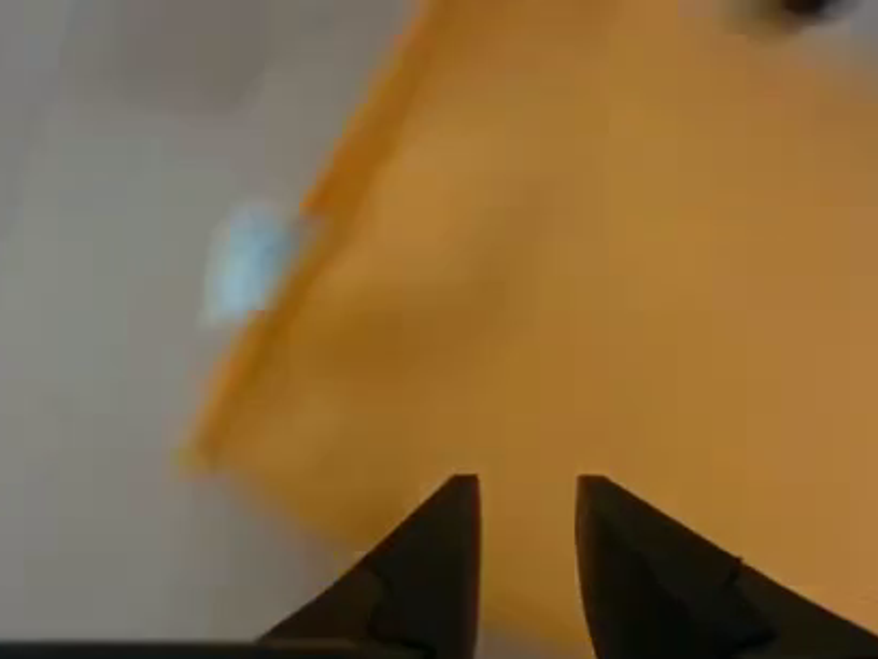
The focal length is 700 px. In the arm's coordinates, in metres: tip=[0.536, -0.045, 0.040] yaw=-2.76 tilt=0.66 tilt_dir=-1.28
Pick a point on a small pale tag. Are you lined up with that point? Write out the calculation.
Small pale tag: at (244, 263)
Going straight down, the gripper lands at: (516, 538)
Offset right in the image ≈ -0.059 m
Offset up in the image ≈ 0.057 m
Image right, in the arm's axes = (cos(yaw), sin(yaw)) = (cos(-2.76), sin(-2.76)) = (-0.928, -0.372)
Image up, in the arm's axes = (-sin(yaw), cos(yaw)) = (0.372, -0.928)
Move = offset right × image right + offset up × image up = -0.059 × (-0.928, -0.372) + 0.057 × (0.372, -0.928) = (0.076, -0.031) m
Target = tip + move = (0.536, -0.045) + (0.076, -0.031) = (0.612, -0.076) m
Distance to move = √(0.076² + (-0.031)²) = 0.082 m
Lined up (within 0.02 m)? 0.082 ≥ 0.02, so no
